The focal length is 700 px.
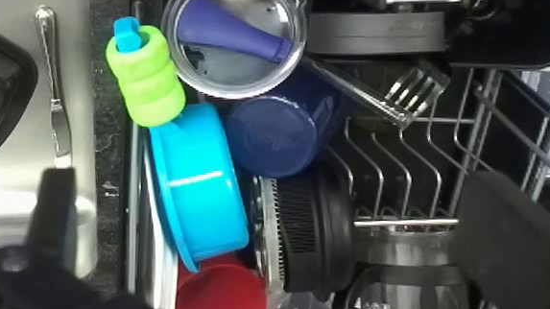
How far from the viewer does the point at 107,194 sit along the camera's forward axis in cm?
69.3

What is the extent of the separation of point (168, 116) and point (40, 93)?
384mm

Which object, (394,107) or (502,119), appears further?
(502,119)

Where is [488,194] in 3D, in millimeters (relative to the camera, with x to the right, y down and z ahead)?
(44, 8, 161)

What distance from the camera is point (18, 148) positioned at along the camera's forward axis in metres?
0.80

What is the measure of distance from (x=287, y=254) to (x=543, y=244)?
34.7 cm

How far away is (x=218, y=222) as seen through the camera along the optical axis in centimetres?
44.7

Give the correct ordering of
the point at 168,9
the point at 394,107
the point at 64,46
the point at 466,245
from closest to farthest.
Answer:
the point at 466,245, the point at 168,9, the point at 394,107, the point at 64,46

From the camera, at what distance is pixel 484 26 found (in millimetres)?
480

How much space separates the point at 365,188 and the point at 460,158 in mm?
97

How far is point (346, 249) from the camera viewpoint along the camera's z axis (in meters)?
0.49

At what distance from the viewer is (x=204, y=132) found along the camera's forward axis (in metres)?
0.44

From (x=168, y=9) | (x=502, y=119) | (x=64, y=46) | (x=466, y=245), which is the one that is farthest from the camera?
(x=64, y=46)

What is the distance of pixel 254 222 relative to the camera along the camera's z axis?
0.49 metres

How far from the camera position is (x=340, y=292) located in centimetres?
55.2

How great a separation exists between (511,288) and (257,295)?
40.1cm

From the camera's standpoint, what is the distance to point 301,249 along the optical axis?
0.48 meters

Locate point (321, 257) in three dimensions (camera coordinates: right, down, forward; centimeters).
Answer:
(2.9, 6.8, 48.7)

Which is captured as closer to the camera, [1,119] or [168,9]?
[168,9]

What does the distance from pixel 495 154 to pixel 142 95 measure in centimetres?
31.2

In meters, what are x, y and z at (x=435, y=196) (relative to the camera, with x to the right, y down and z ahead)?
(0.119, 0.031, 0.575)

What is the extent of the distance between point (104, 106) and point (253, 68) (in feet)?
0.81

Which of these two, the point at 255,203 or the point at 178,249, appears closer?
the point at 178,249
